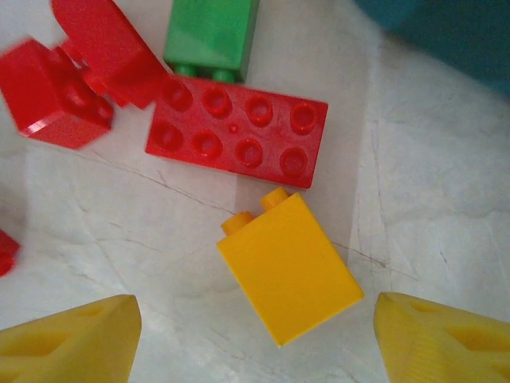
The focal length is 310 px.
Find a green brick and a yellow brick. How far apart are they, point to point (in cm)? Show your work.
Green brick: pixel (211, 36), depth ≈ 12.0 cm
Yellow brick: pixel (288, 267), depth ≈ 9.7 cm
Difference in the image plane ≈ 8.8 cm
Depth difference = 12.0 - 9.7 = 2.3 cm
Total distance = sqrt(difference in the image plane^2 + depth difference^2) = sqrt(8.8^2 + 2.3^2) = 9.1 cm
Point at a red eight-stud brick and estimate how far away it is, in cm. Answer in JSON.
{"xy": [237, 132], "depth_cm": 11.3}
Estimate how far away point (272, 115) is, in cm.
11.2
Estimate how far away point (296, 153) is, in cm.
11.0
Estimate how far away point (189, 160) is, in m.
0.115
